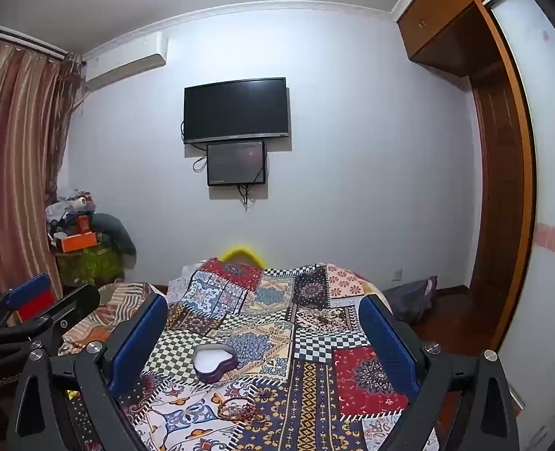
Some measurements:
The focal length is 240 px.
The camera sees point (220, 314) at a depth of 73.3 centimetres.
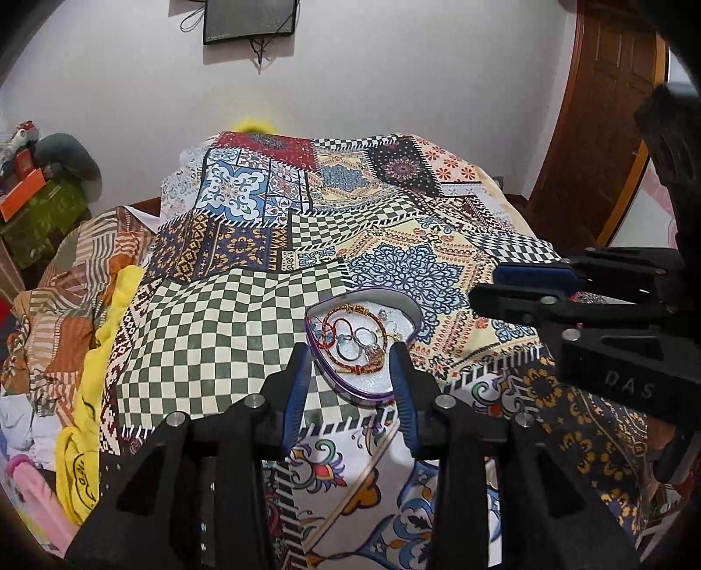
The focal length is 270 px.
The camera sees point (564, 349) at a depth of 6.6 centimetres.
